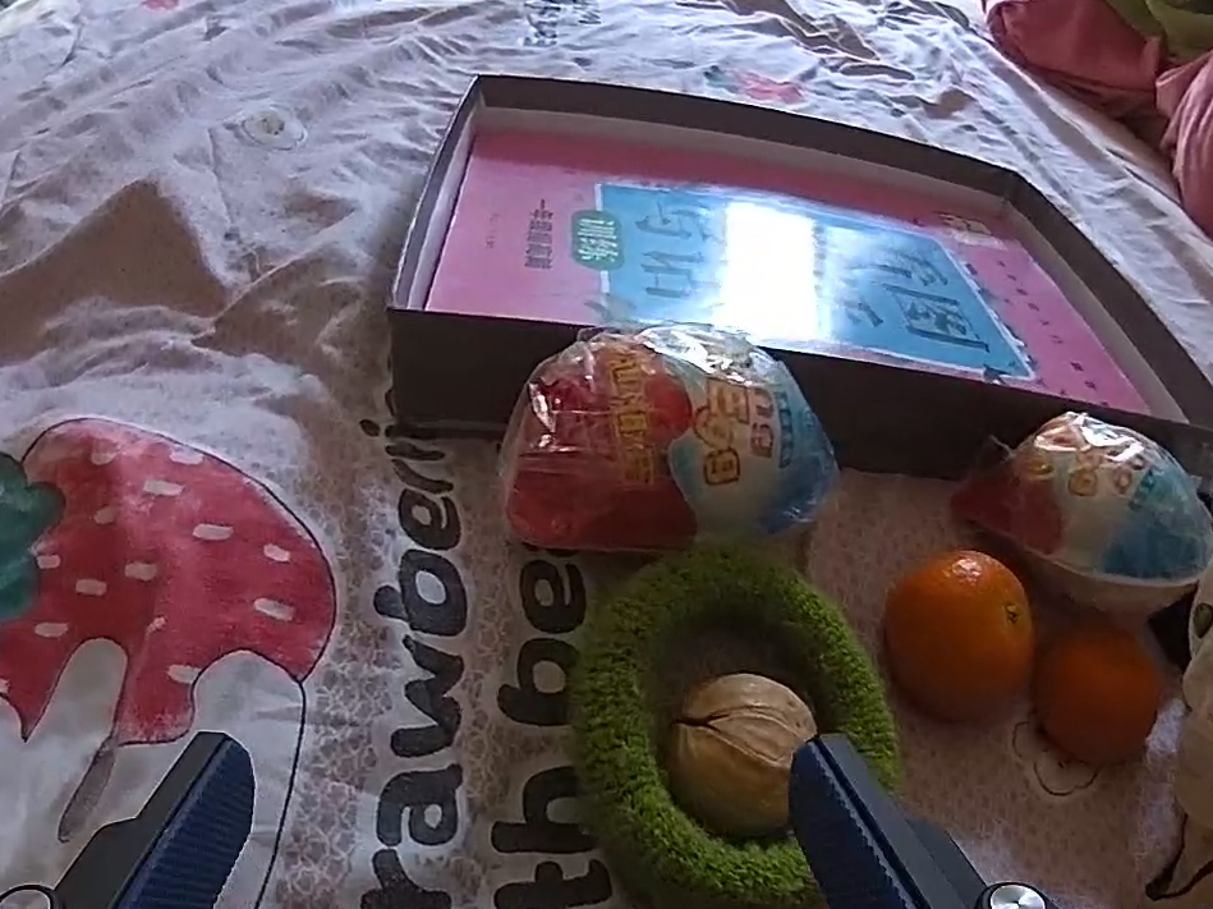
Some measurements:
the tied plastic bag at pixel (651, 441) width ... 4.7 centimeters
depth order the box at pixel (934, 308) vs the bedspread at pixel (12, 469) - farther ... the box
the tied plastic bag at pixel (651, 441) depth estimate ... 15.6 centimeters
the tied plastic bag at pixel (651, 441) longest dimension ... 6.9 centimeters
